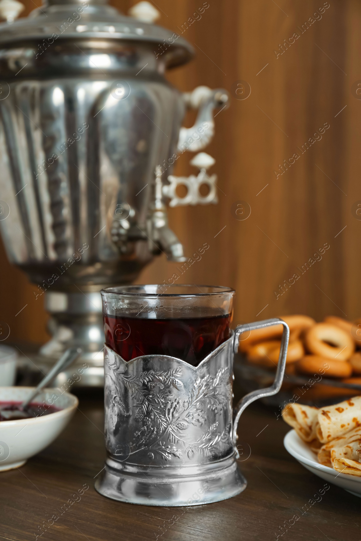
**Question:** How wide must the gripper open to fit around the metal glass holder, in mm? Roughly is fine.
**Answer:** 93 millimeters

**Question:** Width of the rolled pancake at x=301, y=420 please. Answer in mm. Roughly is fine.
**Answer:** 24 millimeters

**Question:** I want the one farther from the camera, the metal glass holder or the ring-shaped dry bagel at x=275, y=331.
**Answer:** the ring-shaped dry bagel

